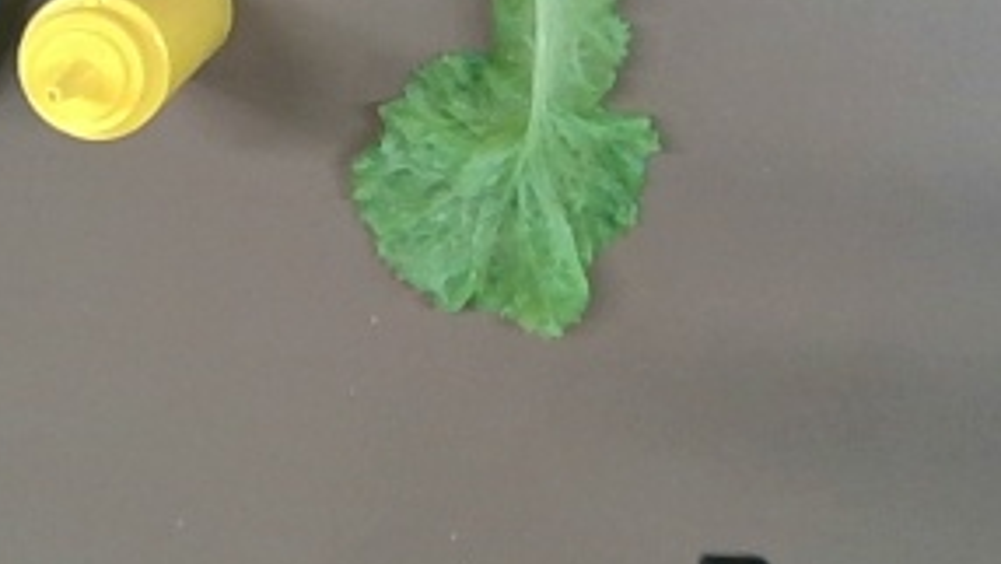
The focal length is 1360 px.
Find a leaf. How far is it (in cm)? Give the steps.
Location: (498, 176)
Edges: (420, 289), (629, 25)
Apparent size = √((629 - 420)² + (289 - 25)²) = 337 px
Actual size ≈ 14.1 cm
Distance from the camera = focal length · actual size / apparent size = 1360 · 14.1 / 337 = 56.9 cm
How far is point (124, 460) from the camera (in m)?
0.599
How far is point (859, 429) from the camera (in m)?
0.583
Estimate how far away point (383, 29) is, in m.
0.559
